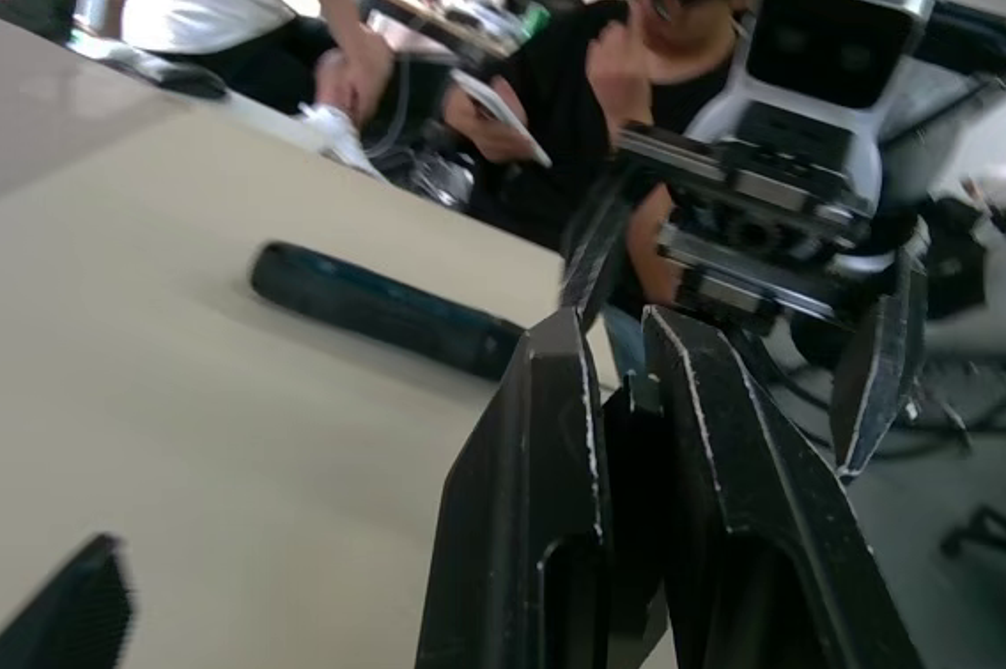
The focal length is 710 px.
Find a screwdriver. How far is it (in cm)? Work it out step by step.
Location: (385, 310)
Edge pixels: (373, 339), (393, 280)
Size in pixels = √((393 - 373)² + (339 - 280)²) = 62 px
Physical size ≈ 3.6 cm
Depth = focal length · physical size / size in pixels = 710 · 3.6 / 62 = 41.2 cm
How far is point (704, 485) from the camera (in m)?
0.06
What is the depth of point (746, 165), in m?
0.19
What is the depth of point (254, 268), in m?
0.40
